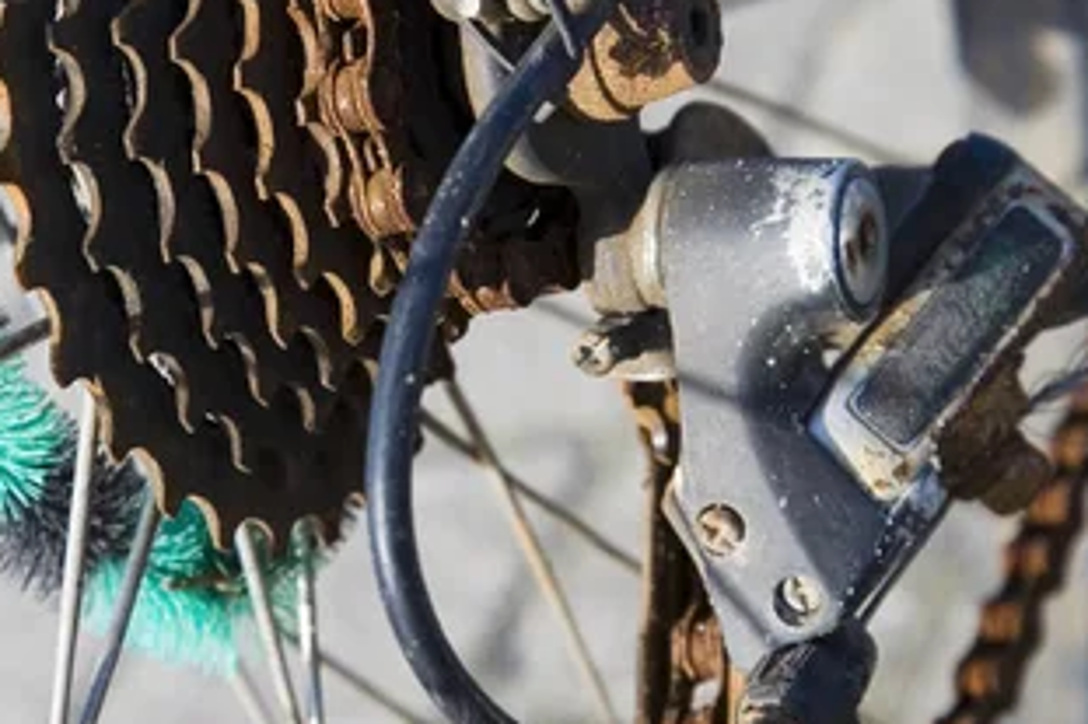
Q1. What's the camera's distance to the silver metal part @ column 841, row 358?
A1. about 50 cm

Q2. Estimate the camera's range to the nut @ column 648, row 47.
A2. about 48 cm

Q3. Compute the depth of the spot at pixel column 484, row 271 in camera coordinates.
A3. about 49 cm

